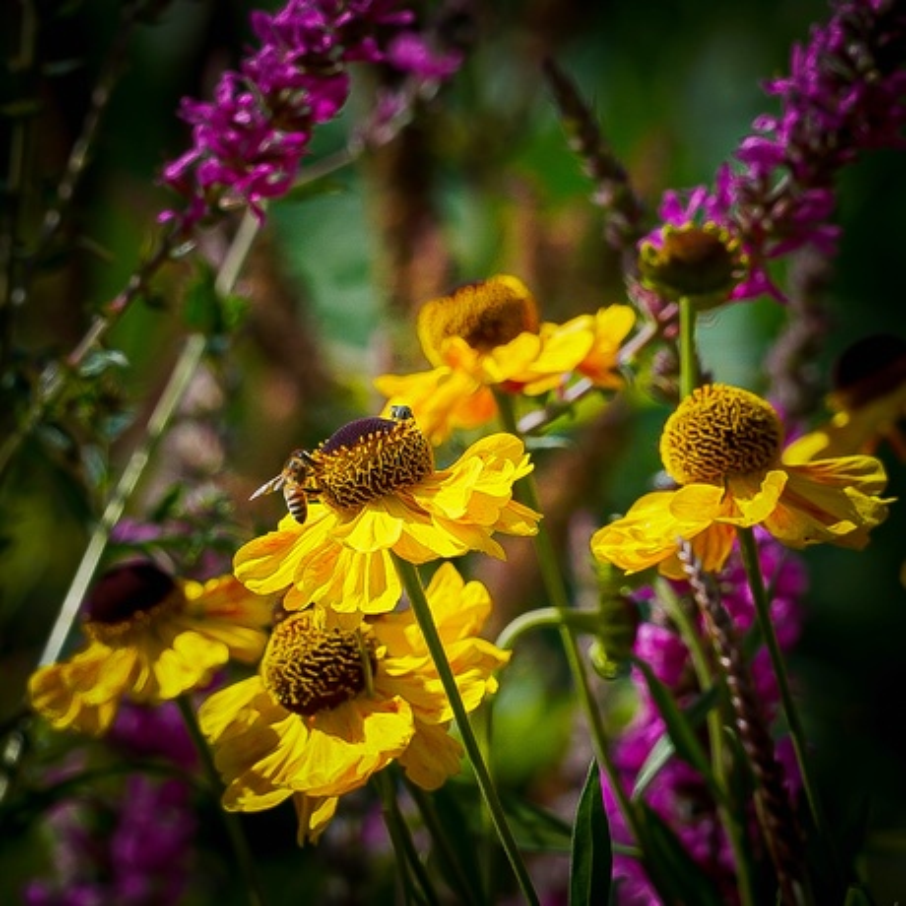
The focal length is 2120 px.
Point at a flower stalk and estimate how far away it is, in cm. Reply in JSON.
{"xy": [566, 629], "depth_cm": 35.6}
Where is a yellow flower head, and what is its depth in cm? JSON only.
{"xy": [349, 706], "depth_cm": 34.2}
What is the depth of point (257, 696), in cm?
35.1
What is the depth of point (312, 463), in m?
0.34
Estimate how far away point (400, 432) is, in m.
0.34
